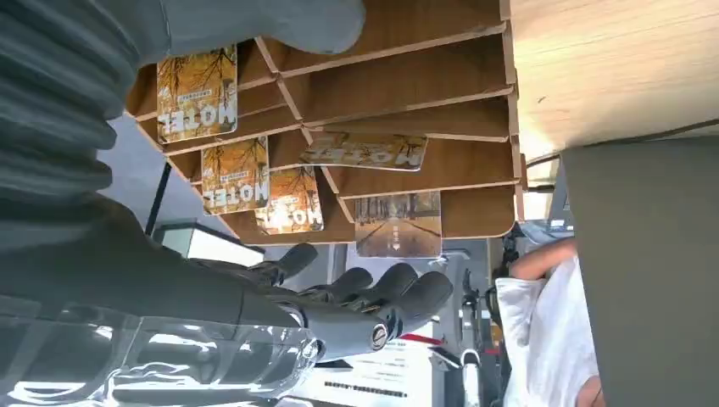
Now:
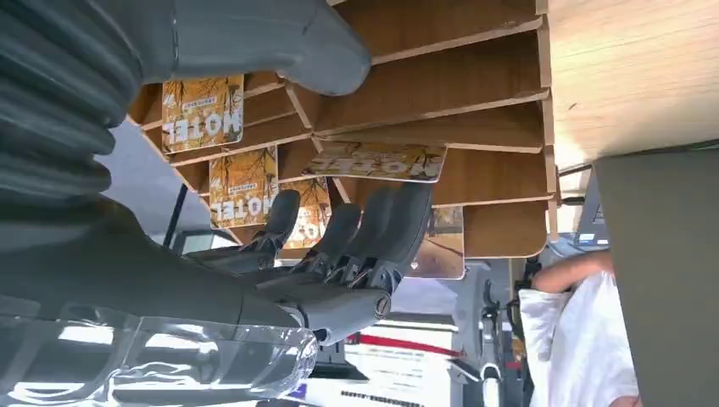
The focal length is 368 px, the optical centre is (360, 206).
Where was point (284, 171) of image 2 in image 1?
[274, 161]
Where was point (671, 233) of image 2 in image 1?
[628, 217]
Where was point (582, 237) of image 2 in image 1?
[554, 224]
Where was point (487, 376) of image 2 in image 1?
[466, 361]
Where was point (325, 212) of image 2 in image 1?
[312, 199]
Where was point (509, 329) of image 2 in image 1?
[487, 316]
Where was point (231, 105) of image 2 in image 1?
[226, 98]
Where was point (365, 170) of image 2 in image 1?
[355, 159]
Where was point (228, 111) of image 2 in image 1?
[222, 103]
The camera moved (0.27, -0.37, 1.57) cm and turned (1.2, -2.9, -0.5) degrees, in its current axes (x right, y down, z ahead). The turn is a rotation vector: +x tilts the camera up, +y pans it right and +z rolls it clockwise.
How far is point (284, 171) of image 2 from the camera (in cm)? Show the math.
In image 1: (274, 161)
Lens distortion: small
Corrected for the turn = (274, 161) rotated by (-1.2, 2.9, 0.5) degrees = (294, 169)
Shift in x = 294 − 284 = 10 px
Pixels from centre = 294 − 360 = -66 px
Depth = (focal length × move right − pixels from centre × move ahead) / shift = (368 × 0.27 − (-66) × 1.57) / 10 = (99.36 − (-103.62)) / 10 = 202.98 / 10 = 20.3 cm
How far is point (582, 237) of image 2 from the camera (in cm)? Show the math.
In image 1: (554, 224)
Lens distortion: small
Corrected for the turn = (554, 224) rotated by (-1.2, 2.9, 0.5) degrees = (579, 234)
Shift in x = 579 − 582 = -3 px, too small to triangulate
Estimated depth ≈ 50.1 cm
